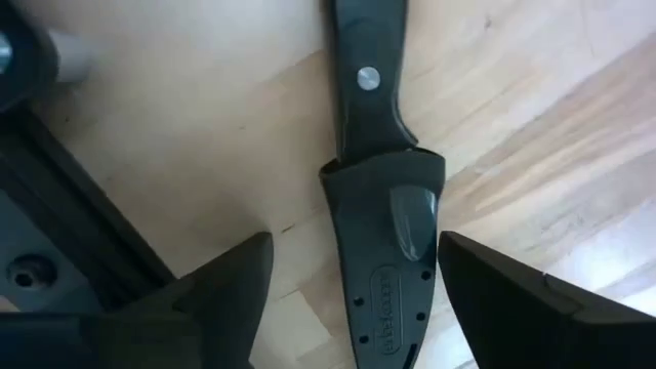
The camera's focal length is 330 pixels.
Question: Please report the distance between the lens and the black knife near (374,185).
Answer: around 9.0 cm

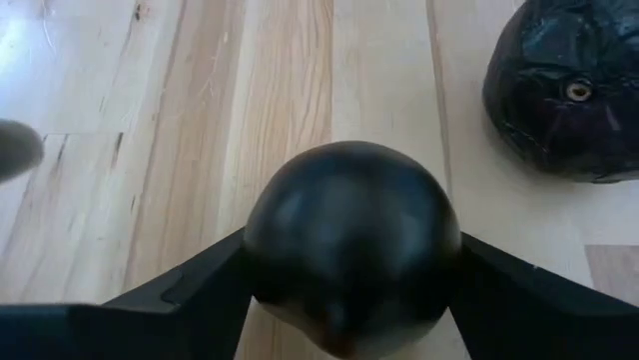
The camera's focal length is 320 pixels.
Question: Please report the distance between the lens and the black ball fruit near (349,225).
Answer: around 7.4 cm

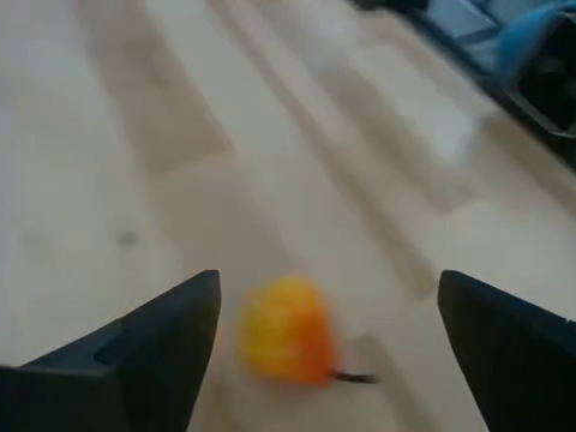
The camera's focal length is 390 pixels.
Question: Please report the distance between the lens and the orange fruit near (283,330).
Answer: around 10.9 cm

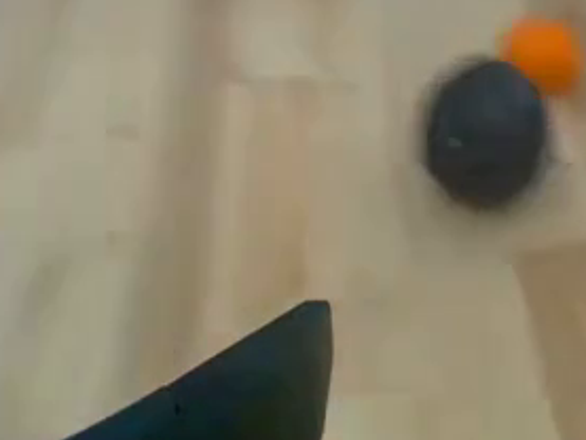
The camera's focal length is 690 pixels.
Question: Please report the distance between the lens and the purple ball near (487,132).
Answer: around 27.6 cm

